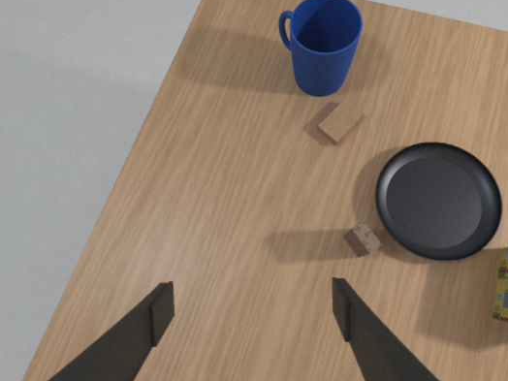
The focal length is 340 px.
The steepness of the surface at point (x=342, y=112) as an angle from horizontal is 0 degrees.
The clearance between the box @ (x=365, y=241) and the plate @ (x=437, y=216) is 3.1 cm.
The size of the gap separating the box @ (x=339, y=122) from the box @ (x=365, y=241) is 13.1 cm.
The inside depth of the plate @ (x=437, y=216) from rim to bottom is 1.6 cm.
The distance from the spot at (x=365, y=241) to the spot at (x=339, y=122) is 19.8 cm.
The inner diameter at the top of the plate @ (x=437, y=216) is 16.9 cm.
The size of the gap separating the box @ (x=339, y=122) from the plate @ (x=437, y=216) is 7.4 cm.
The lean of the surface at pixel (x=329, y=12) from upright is 1 degree.
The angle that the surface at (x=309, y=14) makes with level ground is 89 degrees.
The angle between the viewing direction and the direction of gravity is 16 degrees.
